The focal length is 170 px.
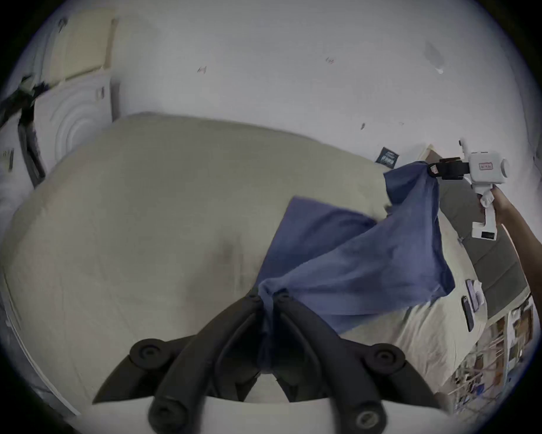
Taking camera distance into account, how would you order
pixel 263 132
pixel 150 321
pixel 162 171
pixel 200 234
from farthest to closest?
pixel 263 132
pixel 162 171
pixel 200 234
pixel 150 321

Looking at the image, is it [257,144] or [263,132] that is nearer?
[257,144]

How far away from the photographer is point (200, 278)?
220 mm

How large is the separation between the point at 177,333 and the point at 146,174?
37.0 centimetres

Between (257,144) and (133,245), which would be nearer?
(133,245)

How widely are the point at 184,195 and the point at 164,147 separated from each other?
0.27 meters

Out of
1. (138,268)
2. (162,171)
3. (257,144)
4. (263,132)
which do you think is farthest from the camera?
(263,132)

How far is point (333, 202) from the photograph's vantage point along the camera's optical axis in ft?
1.43

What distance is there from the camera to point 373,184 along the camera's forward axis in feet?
2.04

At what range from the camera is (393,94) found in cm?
63.4

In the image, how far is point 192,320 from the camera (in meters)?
0.18

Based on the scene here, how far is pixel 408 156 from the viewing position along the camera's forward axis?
2.970 feet

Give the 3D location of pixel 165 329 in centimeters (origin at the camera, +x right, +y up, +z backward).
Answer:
(-13.8, -14.7, -15.7)

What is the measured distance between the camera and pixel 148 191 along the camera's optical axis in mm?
302

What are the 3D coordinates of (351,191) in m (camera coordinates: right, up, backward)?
(0.270, 0.085, -0.515)

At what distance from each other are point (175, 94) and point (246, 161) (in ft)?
2.39

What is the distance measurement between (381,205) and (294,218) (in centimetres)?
39.1

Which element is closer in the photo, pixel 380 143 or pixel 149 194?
pixel 149 194

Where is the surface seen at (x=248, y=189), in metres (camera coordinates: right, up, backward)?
(-0.053, 0.063, -0.385)

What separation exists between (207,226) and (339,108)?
3.020ft

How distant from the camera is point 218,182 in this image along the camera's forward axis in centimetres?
37.8

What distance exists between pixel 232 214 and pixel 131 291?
8.97 inches

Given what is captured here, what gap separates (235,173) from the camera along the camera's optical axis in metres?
0.42
